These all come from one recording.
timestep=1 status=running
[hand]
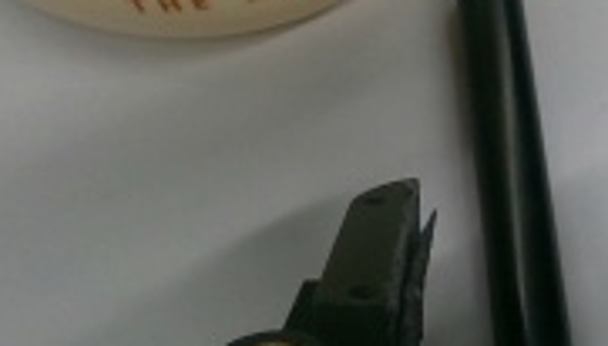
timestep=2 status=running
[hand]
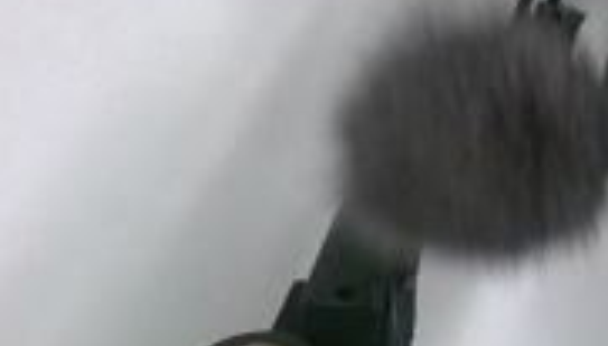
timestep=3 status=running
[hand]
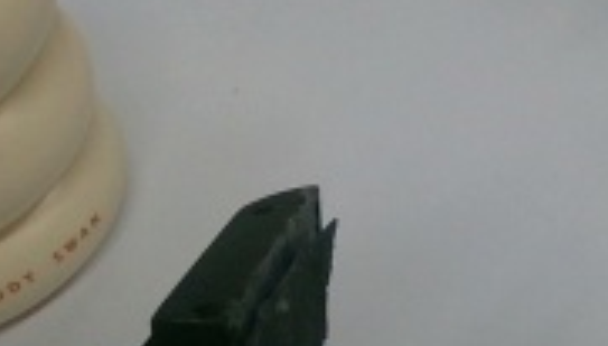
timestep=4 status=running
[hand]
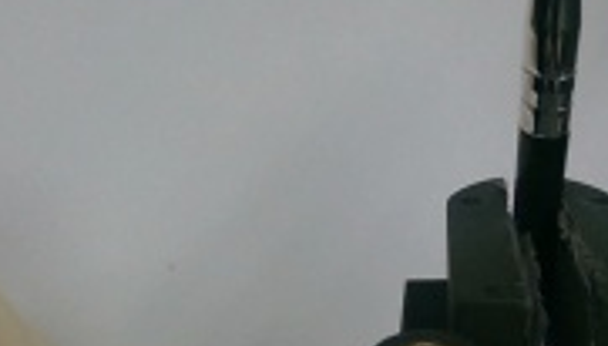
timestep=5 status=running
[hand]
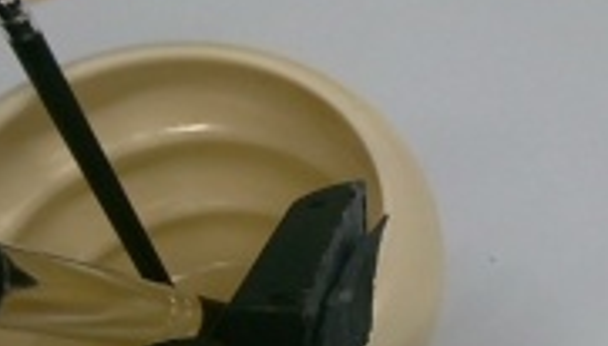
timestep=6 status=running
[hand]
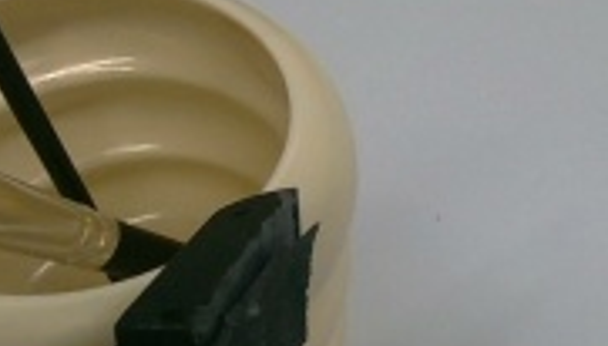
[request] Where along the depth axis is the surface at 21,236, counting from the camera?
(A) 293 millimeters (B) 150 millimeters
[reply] (B) 150 millimeters
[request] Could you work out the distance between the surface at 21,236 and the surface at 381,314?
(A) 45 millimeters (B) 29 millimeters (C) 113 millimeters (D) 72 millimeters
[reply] (C) 113 millimeters
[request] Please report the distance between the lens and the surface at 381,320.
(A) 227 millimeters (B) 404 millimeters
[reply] (A) 227 millimeters
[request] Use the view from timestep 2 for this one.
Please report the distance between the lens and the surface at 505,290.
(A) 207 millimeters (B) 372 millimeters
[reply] (A) 207 millimeters
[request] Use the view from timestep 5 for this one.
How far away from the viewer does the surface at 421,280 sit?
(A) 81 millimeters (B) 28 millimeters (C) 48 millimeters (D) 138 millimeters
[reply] (D) 138 millimeters
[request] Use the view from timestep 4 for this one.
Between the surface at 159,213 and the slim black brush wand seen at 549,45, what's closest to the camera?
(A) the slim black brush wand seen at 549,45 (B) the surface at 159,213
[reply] (A) the slim black brush wand seen at 549,45
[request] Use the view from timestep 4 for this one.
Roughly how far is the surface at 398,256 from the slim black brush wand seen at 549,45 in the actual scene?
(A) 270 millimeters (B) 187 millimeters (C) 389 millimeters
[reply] (B) 187 millimeters
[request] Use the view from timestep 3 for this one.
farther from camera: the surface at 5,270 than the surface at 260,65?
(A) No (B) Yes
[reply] (A) No
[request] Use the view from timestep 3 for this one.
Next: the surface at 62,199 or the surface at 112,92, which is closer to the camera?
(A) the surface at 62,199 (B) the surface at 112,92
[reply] (A) the surface at 62,199
